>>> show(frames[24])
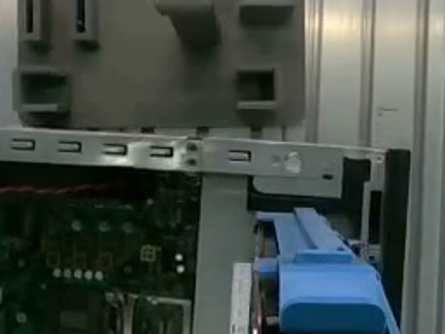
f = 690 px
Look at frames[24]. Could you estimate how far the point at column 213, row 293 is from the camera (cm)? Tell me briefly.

Depth: 34.9 cm.

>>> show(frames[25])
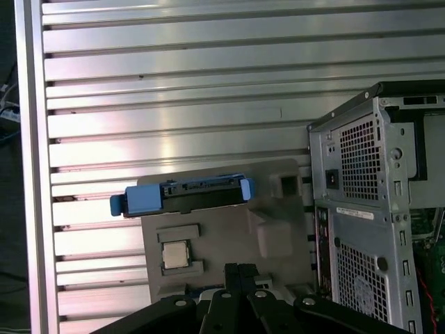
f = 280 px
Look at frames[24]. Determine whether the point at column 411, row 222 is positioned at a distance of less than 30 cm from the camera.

no

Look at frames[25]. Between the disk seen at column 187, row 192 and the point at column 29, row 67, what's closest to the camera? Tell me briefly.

The nearer one is the disk seen at column 187, row 192.

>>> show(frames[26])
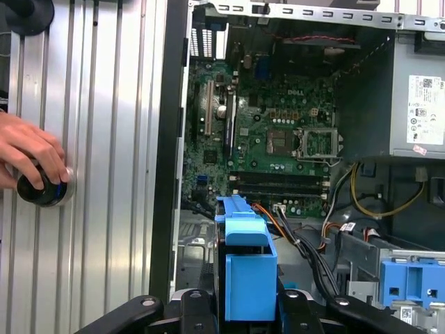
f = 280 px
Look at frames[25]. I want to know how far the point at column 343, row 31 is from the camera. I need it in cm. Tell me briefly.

About 39.1 cm.

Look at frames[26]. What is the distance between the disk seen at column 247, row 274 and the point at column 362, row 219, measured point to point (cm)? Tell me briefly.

39.7 cm or so.

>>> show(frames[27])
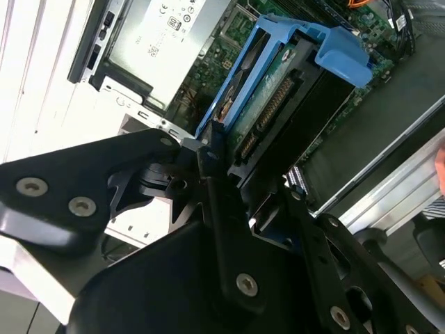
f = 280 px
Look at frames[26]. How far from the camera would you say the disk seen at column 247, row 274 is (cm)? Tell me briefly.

It's roughly 11.1 cm from the lens.

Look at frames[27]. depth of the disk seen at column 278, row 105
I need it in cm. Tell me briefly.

11.8 cm, roughly.

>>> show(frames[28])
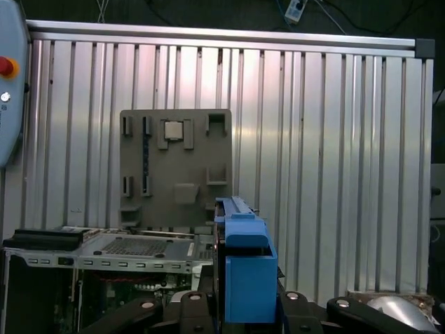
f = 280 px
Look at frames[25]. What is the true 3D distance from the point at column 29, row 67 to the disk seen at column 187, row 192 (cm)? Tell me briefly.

About 32.7 cm apart.

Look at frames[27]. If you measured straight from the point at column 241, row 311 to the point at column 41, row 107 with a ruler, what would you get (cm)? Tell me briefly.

Straight line: 54.7 cm.

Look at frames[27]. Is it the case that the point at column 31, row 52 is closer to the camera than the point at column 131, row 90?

no

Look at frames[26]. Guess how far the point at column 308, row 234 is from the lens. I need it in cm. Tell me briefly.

Roughly 45.4 cm from the viewpoint.

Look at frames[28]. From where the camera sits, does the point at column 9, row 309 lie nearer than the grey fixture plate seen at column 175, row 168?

yes

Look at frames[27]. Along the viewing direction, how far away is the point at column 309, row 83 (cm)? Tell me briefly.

11.2 cm from the camera.

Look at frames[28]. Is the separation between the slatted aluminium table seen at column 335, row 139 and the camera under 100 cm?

yes

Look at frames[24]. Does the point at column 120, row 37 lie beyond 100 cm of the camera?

no

